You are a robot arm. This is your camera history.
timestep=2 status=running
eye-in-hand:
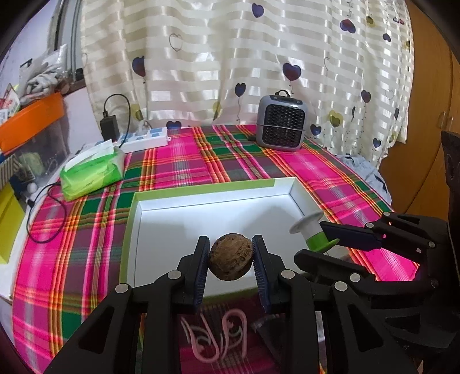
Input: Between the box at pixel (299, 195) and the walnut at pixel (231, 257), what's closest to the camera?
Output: The walnut
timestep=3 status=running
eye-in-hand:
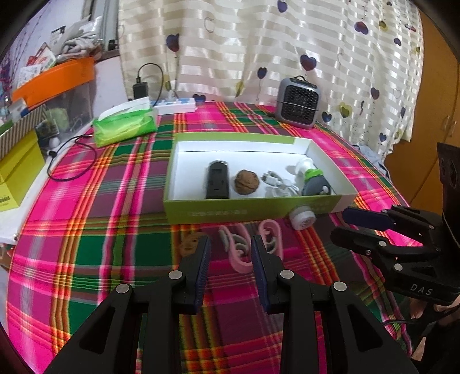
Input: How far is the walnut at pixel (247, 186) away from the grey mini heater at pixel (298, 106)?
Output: ~33.8 centimetres
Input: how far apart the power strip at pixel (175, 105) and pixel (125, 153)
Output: ~22.2 centimetres
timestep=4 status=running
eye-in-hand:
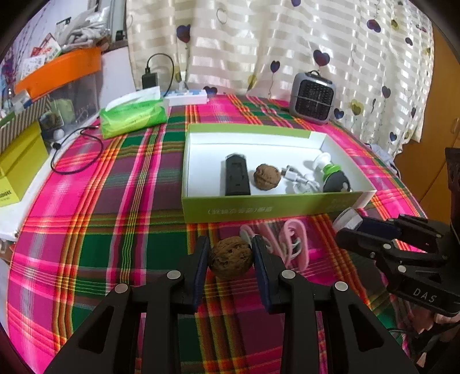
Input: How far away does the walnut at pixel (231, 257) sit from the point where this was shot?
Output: ~10.1 centimetres
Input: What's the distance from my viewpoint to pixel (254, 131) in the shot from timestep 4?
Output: ~25.7 centimetres
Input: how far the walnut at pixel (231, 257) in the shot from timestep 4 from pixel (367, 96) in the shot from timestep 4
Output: ~85.4 centimetres
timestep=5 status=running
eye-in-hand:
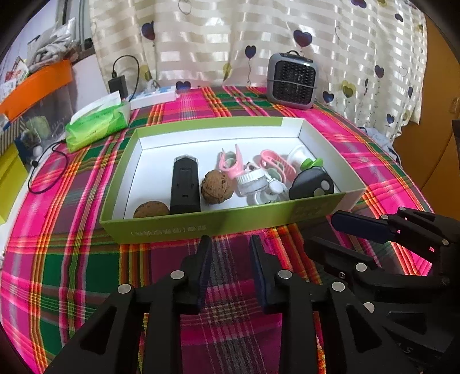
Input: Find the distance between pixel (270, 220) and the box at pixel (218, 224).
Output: ~4.2 centimetres
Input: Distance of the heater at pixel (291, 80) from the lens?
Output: ~31.7 centimetres
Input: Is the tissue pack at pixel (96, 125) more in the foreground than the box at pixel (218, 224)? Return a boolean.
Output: False
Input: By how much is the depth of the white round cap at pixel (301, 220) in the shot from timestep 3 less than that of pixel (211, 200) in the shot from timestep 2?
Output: 8.0 centimetres
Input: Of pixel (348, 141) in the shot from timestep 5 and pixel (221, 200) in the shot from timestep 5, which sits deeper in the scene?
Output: Pixel (348, 141) in the shot from timestep 5
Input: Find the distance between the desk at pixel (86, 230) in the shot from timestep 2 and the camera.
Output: ~19.7 centimetres
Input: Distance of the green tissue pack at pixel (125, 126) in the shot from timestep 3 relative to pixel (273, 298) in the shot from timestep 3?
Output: ~36.1 centimetres
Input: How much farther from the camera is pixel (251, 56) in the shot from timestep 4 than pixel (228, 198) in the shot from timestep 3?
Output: 22.9 centimetres
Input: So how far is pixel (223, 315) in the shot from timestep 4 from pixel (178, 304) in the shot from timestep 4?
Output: ~6.2 centimetres
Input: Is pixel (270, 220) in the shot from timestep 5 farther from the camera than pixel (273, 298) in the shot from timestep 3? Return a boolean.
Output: True
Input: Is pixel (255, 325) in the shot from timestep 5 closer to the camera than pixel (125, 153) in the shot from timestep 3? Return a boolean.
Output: True
